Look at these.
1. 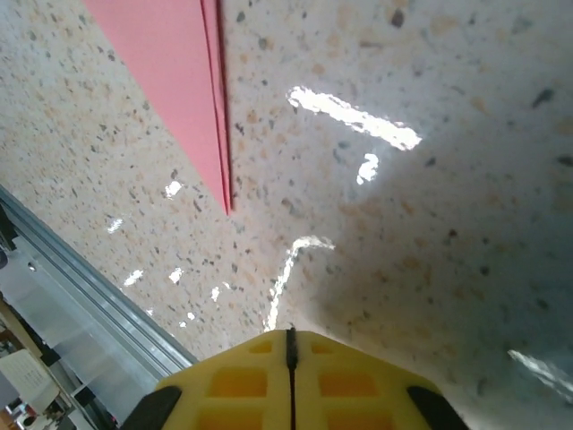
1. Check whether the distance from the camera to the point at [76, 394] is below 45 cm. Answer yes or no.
no
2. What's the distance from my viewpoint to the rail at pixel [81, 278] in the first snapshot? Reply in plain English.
Depth: 24.5 cm.
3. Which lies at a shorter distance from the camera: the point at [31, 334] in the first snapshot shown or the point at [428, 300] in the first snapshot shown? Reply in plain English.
Going with the point at [428, 300] in the first snapshot shown.
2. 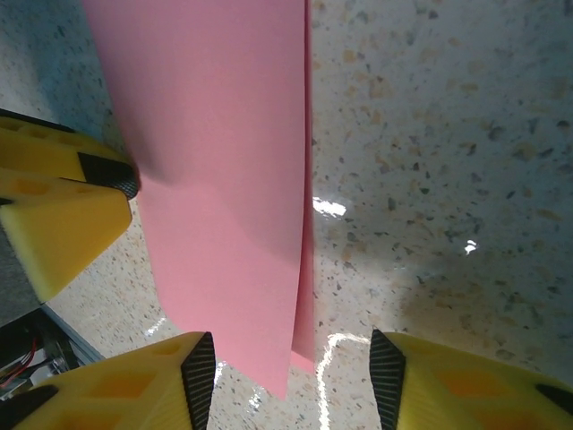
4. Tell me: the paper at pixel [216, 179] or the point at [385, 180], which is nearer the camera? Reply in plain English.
The point at [385, 180].
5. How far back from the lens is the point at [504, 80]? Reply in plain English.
Its depth is about 6.3 cm.
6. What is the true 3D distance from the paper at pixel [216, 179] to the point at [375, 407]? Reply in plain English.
Around 9.5 cm, point to point.
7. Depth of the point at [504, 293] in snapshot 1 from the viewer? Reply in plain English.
6.1 cm from the camera.
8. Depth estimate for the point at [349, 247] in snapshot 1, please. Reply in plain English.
The camera is 7.7 cm from the point at [349, 247] in snapshot 1.
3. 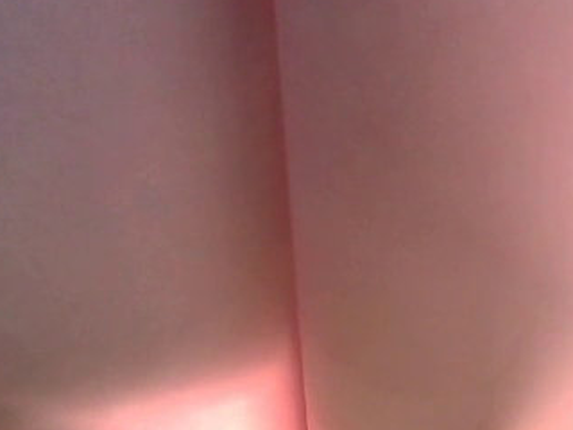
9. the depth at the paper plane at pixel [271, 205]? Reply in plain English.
8.0 cm or so.
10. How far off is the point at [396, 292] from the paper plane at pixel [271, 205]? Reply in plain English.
My estimate is 2.0 cm.
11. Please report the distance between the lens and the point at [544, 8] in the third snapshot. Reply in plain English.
Its depth is about 8.6 cm.
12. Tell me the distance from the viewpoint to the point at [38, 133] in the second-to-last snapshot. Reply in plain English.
About 14.4 cm.
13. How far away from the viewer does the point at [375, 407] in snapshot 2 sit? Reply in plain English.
I'd say 11.7 cm.
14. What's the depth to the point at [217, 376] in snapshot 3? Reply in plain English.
Approximately 8.6 cm.
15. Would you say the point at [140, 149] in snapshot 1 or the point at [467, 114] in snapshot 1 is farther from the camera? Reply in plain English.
The point at [140, 149] in snapshot 1 is further away.
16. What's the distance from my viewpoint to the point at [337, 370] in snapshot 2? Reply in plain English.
I'd estimate 12.2 cm.
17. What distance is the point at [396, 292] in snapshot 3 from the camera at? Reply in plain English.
The depth is 8.7 cm.
